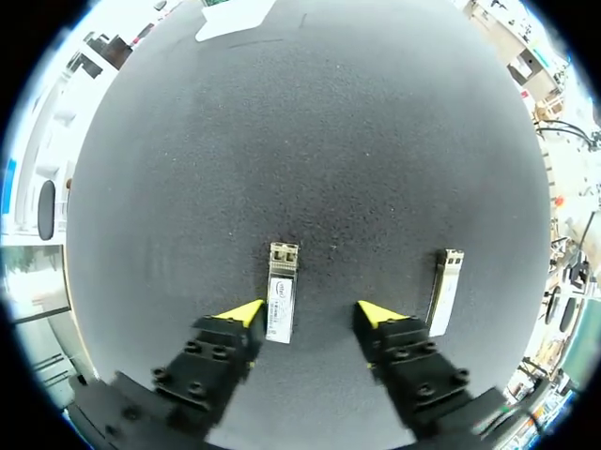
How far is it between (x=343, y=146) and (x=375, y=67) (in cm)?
8.4

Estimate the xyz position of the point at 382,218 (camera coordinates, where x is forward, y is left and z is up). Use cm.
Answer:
(10.2, -4.0, 0.6)

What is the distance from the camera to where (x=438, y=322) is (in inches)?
3.68

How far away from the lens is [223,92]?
110 millimetres

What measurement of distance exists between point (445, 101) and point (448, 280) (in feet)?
0.44

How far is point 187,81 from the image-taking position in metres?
0.11

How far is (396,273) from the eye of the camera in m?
0.10

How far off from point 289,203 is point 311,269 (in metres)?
0.04

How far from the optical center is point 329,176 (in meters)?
0.10

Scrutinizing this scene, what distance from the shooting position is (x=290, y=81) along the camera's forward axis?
0.11 meters

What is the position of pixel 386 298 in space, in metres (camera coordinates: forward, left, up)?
(0.100, -0.043, -0.039)

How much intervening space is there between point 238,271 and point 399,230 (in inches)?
3.64

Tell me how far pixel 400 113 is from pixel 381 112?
0.045 feet

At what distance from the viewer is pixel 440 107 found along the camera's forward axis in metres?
0.10

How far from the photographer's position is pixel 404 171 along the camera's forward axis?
0.338ft

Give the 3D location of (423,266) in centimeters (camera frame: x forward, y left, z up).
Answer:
(10.0, -6.7, -2.2)

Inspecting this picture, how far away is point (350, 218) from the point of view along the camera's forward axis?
0.10 m

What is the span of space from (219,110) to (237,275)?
0.11 m
